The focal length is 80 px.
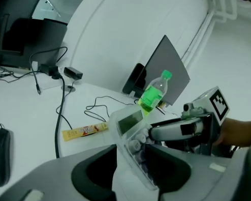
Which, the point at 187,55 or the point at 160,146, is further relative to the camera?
the point at 187,55

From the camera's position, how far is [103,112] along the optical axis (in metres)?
0.293

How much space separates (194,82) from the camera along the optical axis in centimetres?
84.2

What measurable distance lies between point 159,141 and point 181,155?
2.83 inches

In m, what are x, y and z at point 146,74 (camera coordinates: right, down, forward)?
(0.124, -0.159, 0.444)

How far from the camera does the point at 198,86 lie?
0.802 m

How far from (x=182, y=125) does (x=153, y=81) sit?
0.164 metres

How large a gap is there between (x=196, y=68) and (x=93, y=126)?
139.1 cm

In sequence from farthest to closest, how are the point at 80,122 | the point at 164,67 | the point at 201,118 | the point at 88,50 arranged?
1. the point at 164,67
2. the point at 88,50
3. the point at 80,122
4. the point at 201,118

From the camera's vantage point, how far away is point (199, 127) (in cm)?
9.4

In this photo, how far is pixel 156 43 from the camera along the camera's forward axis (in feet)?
1.857

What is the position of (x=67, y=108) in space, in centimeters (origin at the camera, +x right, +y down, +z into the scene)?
(-19.0, 2.1, 22.0)

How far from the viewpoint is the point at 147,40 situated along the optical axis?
523 millimetres

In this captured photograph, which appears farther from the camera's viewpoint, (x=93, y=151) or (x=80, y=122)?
(x=80, y=122)

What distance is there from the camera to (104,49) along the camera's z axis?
457mm

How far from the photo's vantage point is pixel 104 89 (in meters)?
0.506

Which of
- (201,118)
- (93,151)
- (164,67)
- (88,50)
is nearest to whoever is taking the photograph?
(93,151)

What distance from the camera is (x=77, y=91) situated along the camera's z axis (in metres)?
0.329

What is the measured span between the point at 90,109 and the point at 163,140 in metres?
0.255

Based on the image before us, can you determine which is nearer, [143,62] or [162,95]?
[162,95]

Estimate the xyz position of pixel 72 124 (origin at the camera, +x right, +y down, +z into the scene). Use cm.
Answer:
(-14.6, 6.3, 18.2)

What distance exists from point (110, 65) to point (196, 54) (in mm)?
1193

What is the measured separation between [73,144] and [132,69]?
624 millimetres
